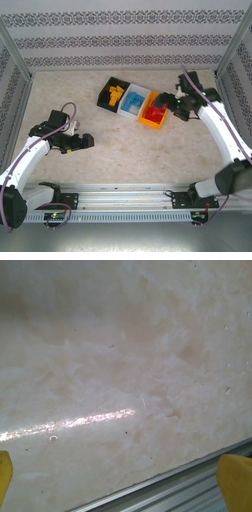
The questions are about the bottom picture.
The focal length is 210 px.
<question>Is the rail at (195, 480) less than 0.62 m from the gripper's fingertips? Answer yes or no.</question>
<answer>yes</answer>
